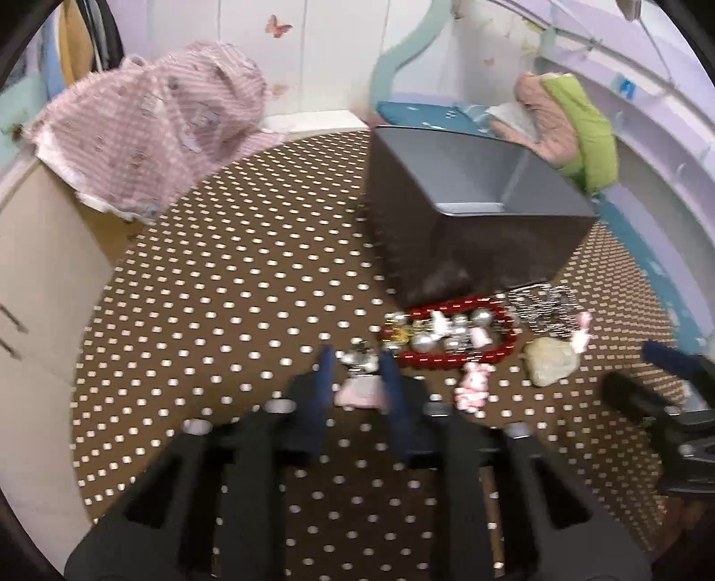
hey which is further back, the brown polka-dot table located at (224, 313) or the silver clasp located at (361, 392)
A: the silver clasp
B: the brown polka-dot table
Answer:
B
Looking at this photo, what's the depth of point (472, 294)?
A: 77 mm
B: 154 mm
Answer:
B
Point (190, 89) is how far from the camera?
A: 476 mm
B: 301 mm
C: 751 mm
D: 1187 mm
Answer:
A
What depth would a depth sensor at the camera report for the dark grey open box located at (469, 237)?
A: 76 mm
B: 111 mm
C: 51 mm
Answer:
B
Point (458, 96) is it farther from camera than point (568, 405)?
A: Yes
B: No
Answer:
A
